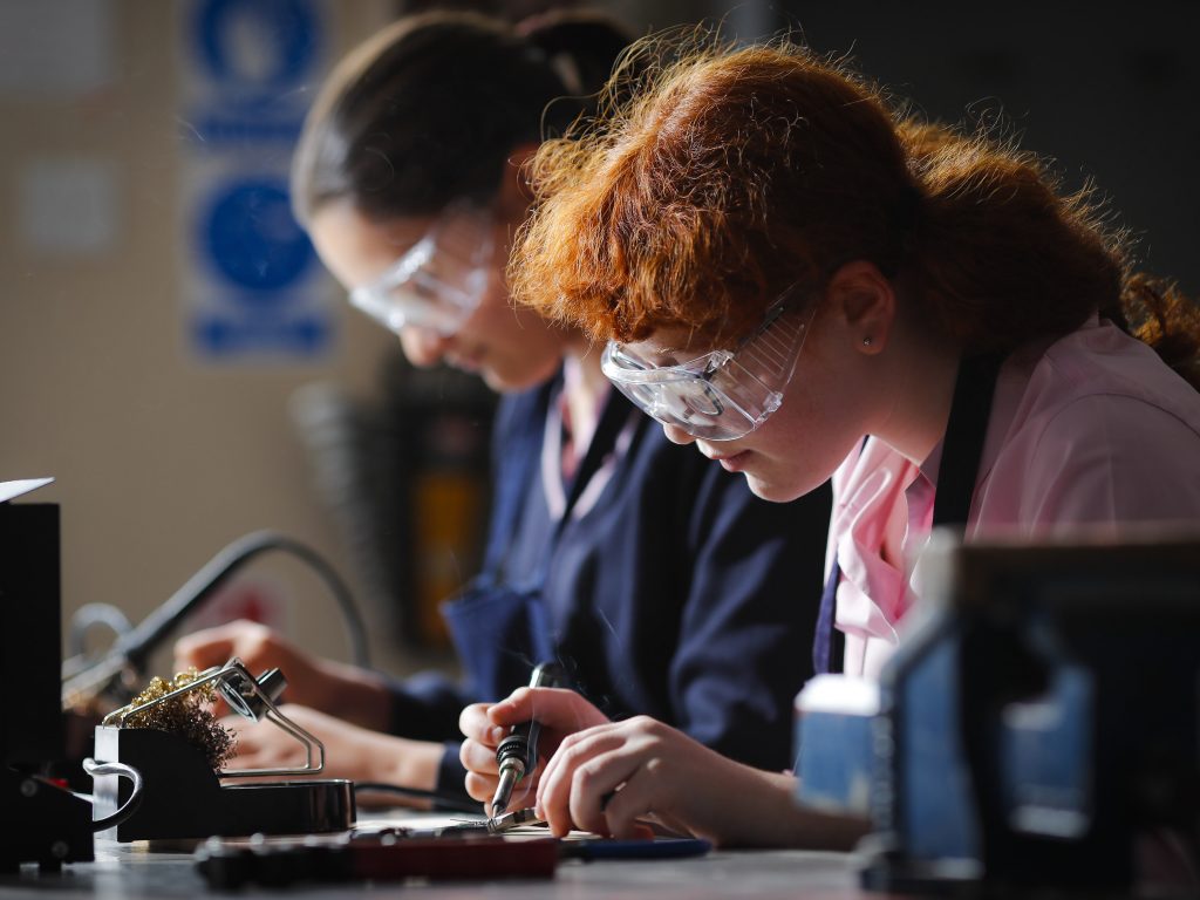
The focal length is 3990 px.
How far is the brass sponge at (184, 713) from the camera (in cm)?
231.7
